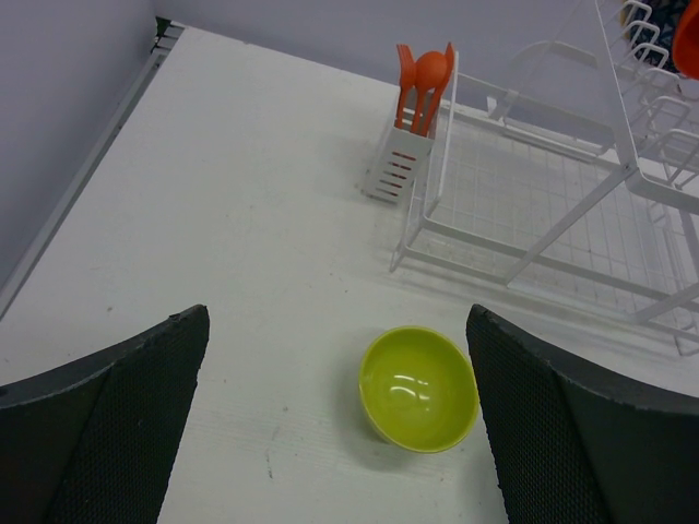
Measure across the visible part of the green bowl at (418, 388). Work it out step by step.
Physical size: about 11.0 cm
Edge pixels: (404, 327), (431, 452)
Size in pixels = sqrt((431 - 404)^2 + (452 - 327)^2) = 128 px
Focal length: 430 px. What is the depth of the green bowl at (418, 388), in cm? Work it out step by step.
Distance from the camera = focal length * physical size / size in pixels = 430 * 11.0 / 128 = 37.0 cm
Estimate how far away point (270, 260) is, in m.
0.471
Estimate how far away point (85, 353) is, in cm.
38.0
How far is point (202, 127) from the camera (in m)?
0.554
